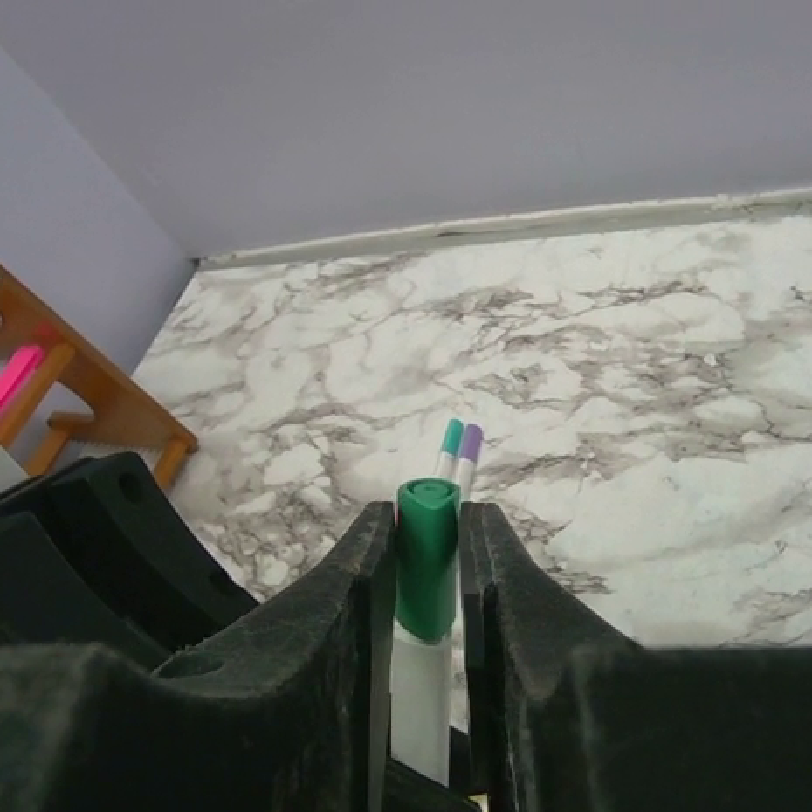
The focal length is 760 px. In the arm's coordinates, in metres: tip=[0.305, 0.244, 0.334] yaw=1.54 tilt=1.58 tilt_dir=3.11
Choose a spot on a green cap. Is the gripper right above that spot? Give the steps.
Green cap: pixel (428, 563)
Spot straight below the gripper: (431, 517)
Offset right in the image ≈ -0.001 m
Offset up in the image ≈ -0.010 m
Image right, in the arm's axes = (cos(yaw), sin(yaw)) = (cos(1.54), sin(1.54)) = (0.031, 1.000)
Image up, in the arm's axes = (-sin(yaw), cos(yaw)) = (-1.000, 0.031)
Move = offset right × image right + offset up × image up = -0.001 × (0.031, 1.000) + (-0.010) × (-1.000, 0.031) = (0.010, -0.001) m
Goal = tip + move = (0.305, 0.244) + (0.010, -0.001) = (0.315, 0.243) m
Length of the move = √(0.010² + (-0.001)²) = 0.010 m
Lined up (within 0.02 m)? 0.010 < 0.02, so yes
